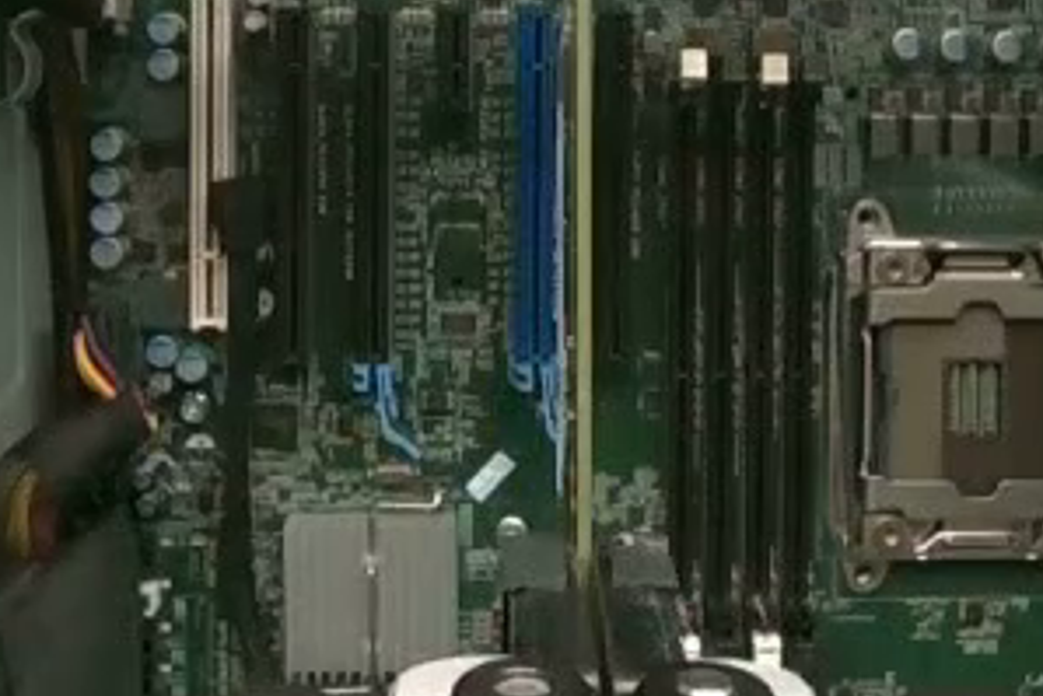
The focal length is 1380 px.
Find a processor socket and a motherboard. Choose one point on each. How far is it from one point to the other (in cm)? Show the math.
Processor socket: pixel (978, 341), depth: about 35.8 cm
Motherboard: pixel (908, 141), depth: about 35.6 cm
Gap across the image: about 5.5 cm
Depth gap = 35.8 - 35.6 = 0.2 cm
Straight-line distance = sqrt(gap across the image^2 + depth gap^2) = sqrt(5.5^2 + 0.2^2) = 5.5 cm
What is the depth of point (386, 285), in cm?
34.8
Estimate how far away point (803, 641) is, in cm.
35.6
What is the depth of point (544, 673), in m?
0.113
